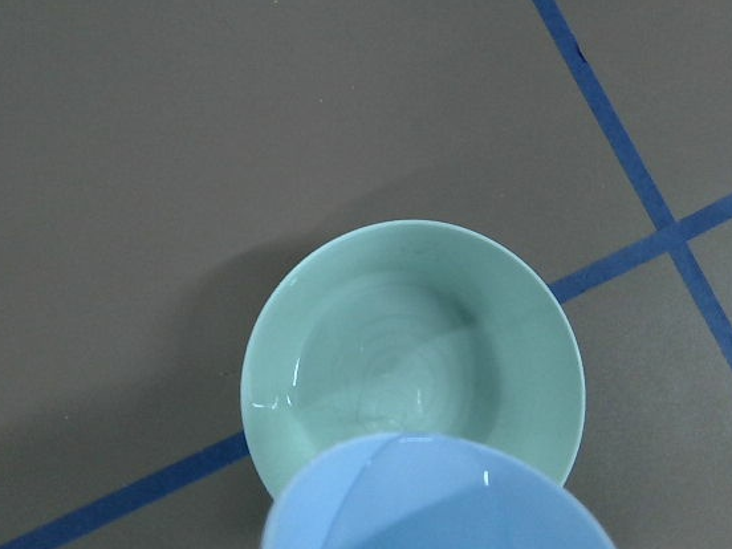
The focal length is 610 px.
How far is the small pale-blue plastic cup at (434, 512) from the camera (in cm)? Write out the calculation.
Actual size ~ 8.5 cm
Opposite edges: (271, 512), (588, 512)
Size in pixels = 588 - 271 = 317 px
Depth = focal length * actual size / size in pixels = 610 * 8.5 / 317 = 16.4 cm
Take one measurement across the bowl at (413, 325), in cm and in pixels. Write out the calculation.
Actual size ~ 11.8 cm
Opposite edges: (244, 362), (576, 346)
Size in pixels = sqrt((576 - 244)**2 + (362 - 346)**2) = 332 px
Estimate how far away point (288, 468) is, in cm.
22.1
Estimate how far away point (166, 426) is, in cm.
24.4
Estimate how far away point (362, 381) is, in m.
0.251
